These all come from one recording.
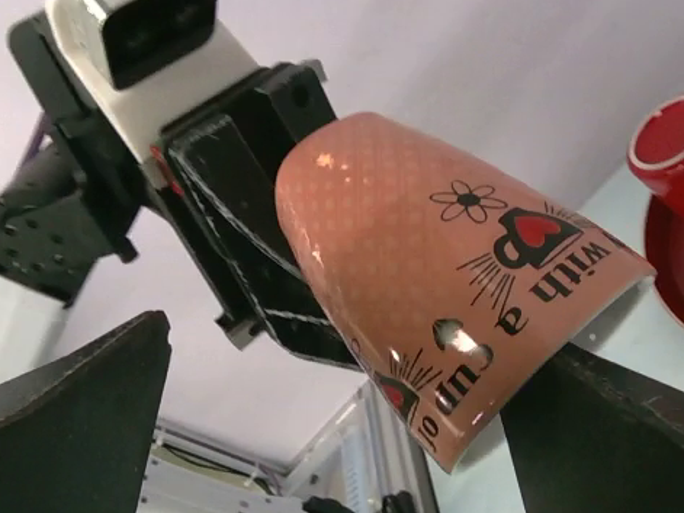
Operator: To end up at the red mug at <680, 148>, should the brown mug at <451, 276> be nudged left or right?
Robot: right
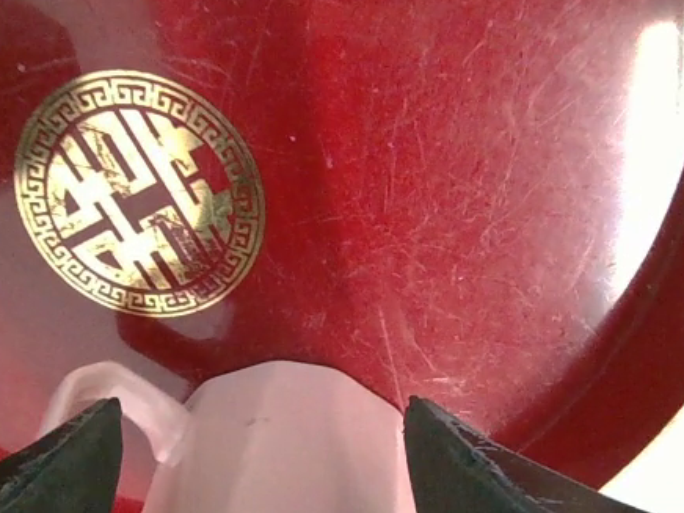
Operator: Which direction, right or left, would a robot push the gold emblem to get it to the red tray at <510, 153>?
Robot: right
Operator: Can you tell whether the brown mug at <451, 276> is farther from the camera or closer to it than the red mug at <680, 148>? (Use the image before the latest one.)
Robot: closer
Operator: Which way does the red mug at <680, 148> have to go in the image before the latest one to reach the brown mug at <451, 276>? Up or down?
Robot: down
